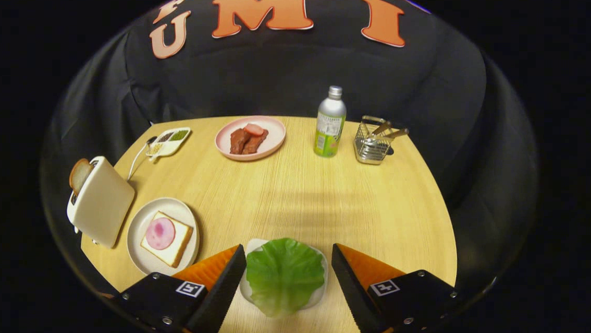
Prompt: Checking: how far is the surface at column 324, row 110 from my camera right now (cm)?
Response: 33.9 centimetres.

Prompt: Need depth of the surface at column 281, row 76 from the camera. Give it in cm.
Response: 51.2 centimetres.

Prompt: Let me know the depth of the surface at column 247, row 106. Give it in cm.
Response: 64.9 centimetres.

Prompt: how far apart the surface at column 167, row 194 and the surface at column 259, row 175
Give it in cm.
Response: 24.9 centimetres.

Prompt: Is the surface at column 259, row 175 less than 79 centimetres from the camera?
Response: Yes.

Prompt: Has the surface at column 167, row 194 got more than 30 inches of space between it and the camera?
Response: No.

